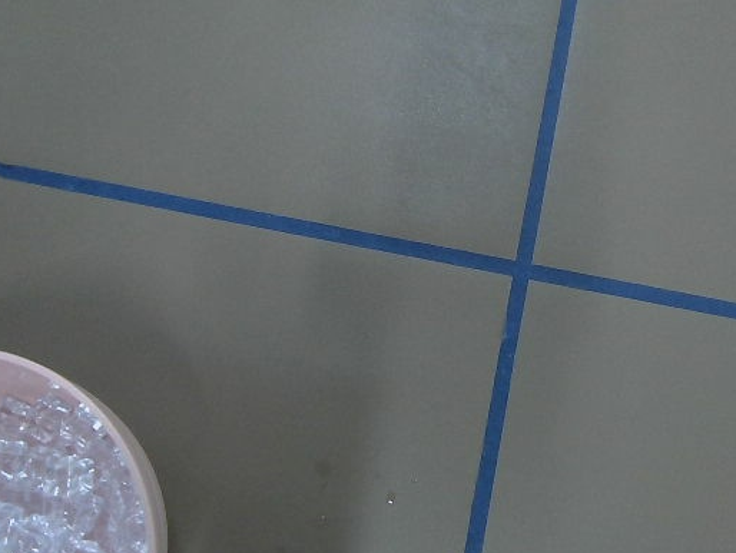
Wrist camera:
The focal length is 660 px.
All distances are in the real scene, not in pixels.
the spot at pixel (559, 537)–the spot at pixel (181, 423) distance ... 0.23 meters
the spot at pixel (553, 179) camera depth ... 0.42 meters
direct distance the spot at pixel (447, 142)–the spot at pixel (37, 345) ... 0.28 meters
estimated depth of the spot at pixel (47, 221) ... 0.43 meters
